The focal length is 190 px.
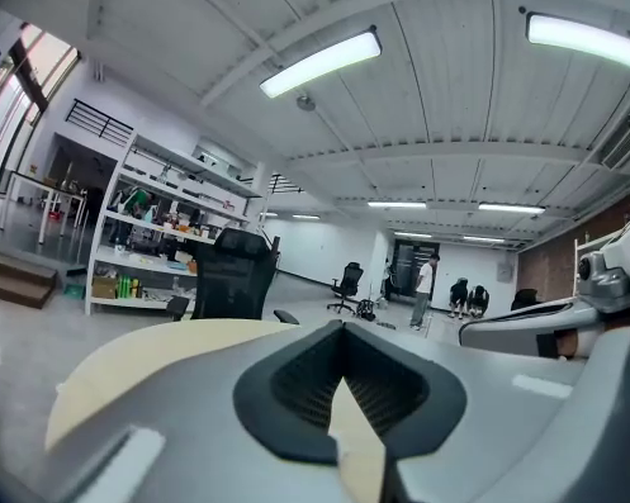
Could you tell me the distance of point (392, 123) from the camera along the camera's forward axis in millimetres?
1900

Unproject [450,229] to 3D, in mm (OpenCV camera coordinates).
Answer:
(3869, -547, 4627)

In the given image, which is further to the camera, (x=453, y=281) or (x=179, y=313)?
(x=453, y=281)

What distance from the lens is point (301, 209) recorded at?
5.802m

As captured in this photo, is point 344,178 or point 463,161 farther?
point 344,178

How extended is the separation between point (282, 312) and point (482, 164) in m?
3.154

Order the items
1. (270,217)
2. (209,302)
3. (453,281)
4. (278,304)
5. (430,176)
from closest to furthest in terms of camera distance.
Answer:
(209,302)
(430,176)
(278,304)
(453,281)
(270,217)

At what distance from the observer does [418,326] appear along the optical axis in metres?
3.536

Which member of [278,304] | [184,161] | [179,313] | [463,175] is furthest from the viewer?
[278,304]

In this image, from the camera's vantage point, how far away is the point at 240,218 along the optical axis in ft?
8.874

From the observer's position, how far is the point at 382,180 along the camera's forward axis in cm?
346.2

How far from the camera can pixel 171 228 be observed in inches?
74.74

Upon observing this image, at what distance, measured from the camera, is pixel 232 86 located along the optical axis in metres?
1.808

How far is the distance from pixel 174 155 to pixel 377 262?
5.018m

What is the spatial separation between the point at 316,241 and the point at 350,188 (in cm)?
222.9

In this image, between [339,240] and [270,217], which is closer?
[339,240]

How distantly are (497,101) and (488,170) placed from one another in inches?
54.31

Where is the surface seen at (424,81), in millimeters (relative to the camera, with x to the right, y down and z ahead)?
(986, -1580, 1186)

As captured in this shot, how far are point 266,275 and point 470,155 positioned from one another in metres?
2.609

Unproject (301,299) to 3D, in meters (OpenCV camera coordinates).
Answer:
(-0.335, 1.134, 4.479)

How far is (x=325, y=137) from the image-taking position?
256.9cm

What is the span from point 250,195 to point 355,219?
3.290 meters

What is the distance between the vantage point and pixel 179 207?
574.0 cm
